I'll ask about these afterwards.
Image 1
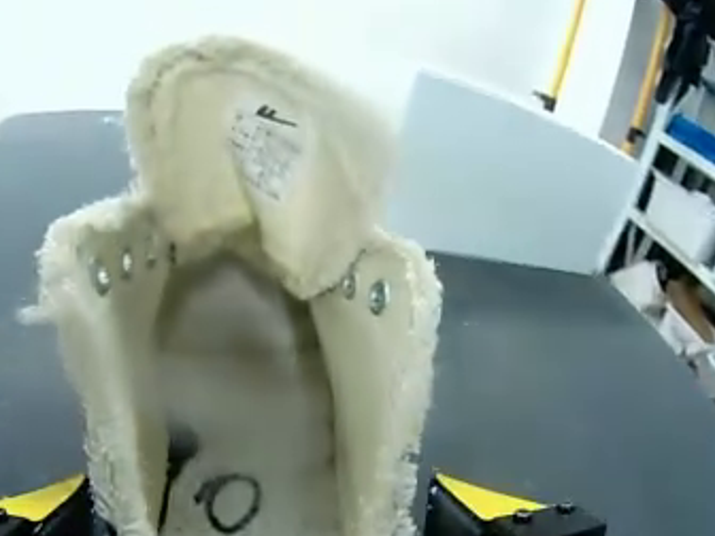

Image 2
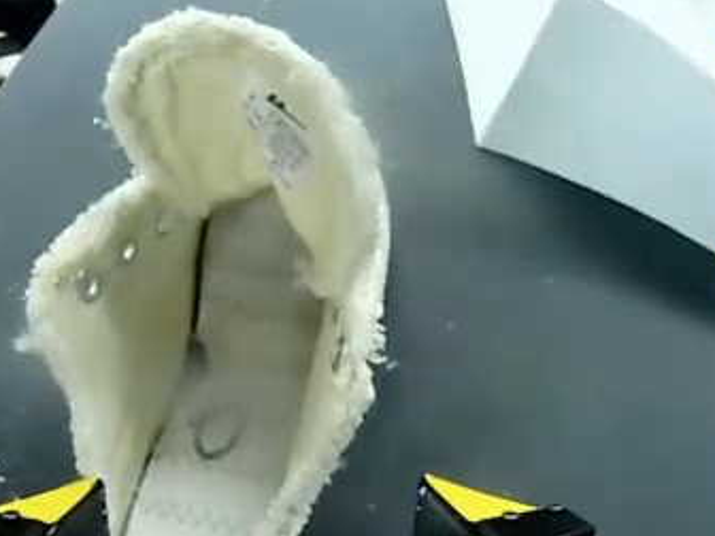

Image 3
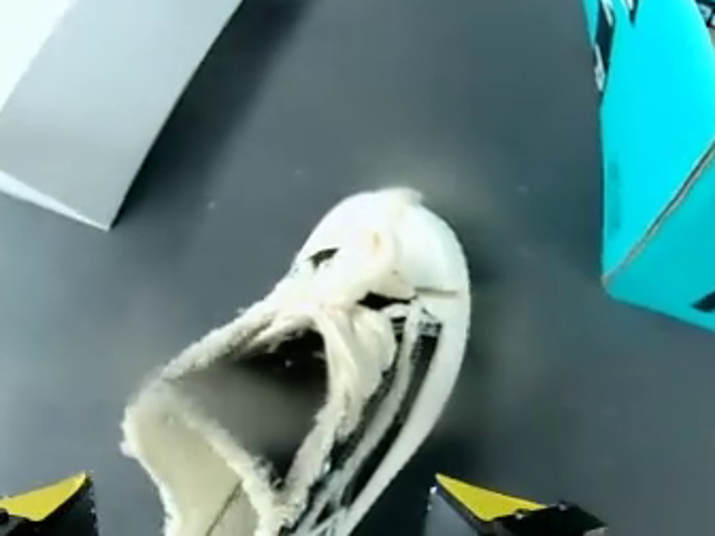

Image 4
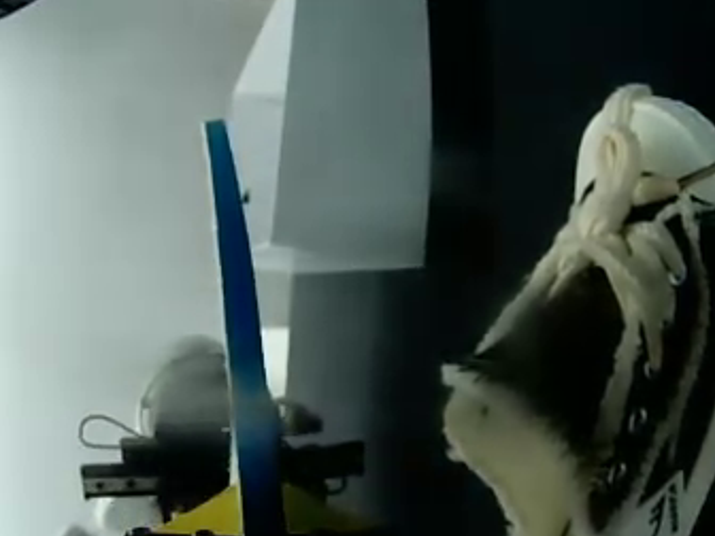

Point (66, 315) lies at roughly 1327 millimeters from the camera.
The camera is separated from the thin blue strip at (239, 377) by 100 millimeters.
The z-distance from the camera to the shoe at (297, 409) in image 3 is 159 millimeters.
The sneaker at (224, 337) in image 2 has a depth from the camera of 194 millimeters.
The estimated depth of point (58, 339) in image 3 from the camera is 316 millimeters.
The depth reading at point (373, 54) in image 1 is 1572 millimeters.
